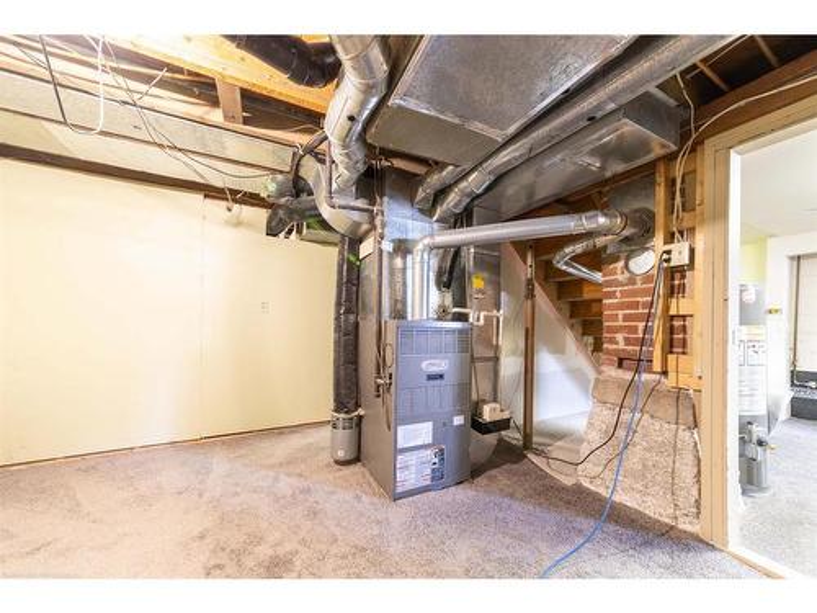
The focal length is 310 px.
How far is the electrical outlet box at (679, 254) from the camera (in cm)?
163.2
